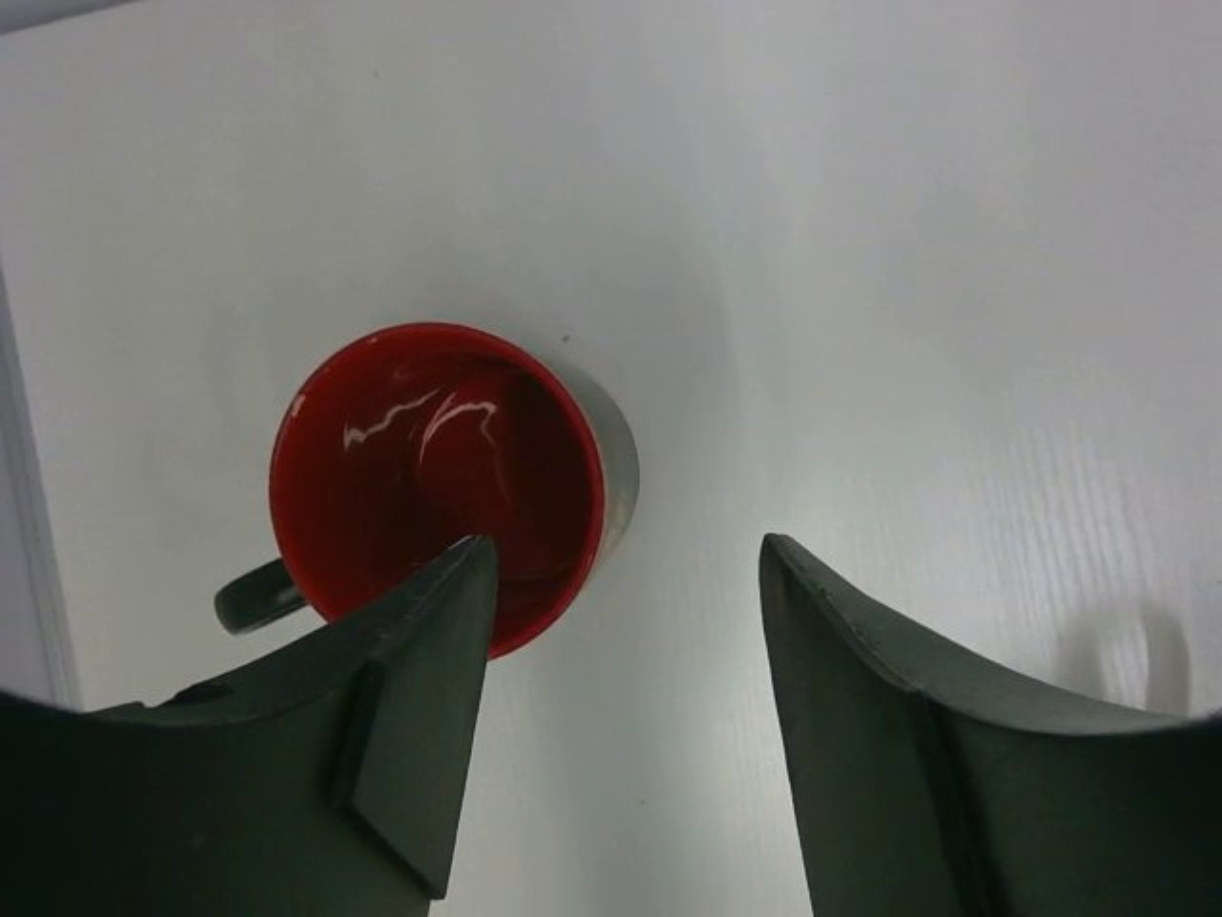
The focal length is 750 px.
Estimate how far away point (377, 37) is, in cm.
32.9
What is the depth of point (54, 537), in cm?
36.4
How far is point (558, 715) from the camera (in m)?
0.334
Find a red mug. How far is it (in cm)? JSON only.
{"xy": [430, 438], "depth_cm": 32.1}
